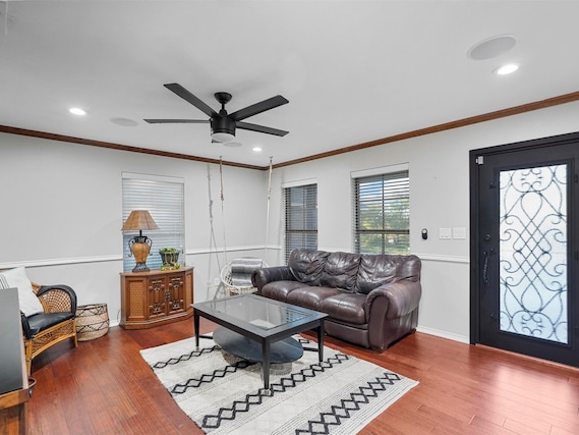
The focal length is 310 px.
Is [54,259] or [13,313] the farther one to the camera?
[54,259]

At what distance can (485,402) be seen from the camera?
2234 millimetres

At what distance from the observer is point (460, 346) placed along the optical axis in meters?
3.27

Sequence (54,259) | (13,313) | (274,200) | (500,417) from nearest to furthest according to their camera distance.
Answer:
(13,313) < (500,417) < (54,259) < (274,200)

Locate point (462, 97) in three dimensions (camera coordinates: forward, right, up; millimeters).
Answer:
(2747, 1575, 1092)

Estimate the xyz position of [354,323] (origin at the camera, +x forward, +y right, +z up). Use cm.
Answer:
(322, 69, -112)

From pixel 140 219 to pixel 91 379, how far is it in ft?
6.39

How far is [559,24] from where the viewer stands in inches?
67.8

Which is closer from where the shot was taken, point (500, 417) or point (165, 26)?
point (165, 26)

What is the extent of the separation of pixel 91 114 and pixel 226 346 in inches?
105

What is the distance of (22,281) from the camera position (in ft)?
10.5

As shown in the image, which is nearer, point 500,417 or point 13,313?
point 13,313

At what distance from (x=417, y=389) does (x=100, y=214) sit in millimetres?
4205

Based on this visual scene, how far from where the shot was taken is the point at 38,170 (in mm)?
3709

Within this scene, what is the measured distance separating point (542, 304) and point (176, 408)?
133 inches

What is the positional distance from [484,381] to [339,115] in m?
2.77

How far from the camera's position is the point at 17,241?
3573 millimetres

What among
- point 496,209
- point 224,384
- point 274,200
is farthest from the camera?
point 274,200

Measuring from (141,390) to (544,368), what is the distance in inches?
139

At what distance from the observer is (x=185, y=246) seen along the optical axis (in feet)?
16.2

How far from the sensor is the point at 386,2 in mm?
1539

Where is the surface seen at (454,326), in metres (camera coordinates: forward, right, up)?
(3.46, 1.89, -1.24)

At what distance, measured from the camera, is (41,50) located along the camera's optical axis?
199 cm
